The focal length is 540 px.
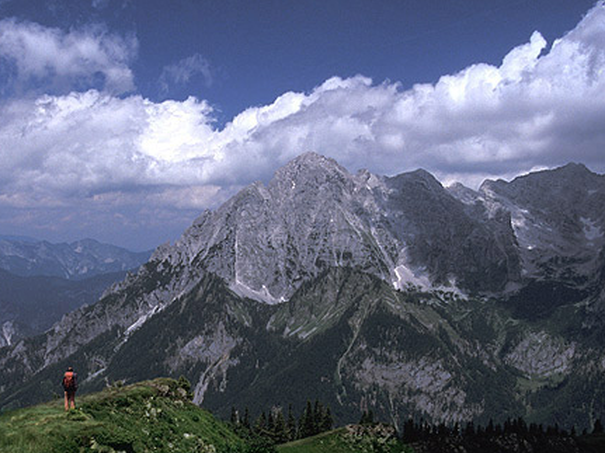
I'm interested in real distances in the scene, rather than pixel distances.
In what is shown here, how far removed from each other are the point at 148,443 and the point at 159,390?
40.7 feet

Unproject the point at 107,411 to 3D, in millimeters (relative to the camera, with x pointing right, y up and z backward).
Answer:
(-13883, -13289, -36631)

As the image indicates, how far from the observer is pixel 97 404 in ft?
123

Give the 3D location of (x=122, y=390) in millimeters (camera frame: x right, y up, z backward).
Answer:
(-14964, -13794, -43013)

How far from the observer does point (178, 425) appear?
41.4m

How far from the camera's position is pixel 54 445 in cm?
2753

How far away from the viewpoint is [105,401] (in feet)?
126

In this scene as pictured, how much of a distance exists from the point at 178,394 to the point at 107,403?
13.3m

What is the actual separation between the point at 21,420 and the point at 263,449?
19.2 metres

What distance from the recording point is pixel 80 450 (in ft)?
94.4

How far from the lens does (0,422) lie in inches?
1245

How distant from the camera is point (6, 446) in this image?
86.9ft

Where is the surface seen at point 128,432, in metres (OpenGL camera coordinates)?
(-11.42, -13.62, -33.88)

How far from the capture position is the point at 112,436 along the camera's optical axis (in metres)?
31.3

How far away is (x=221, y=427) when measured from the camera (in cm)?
5332
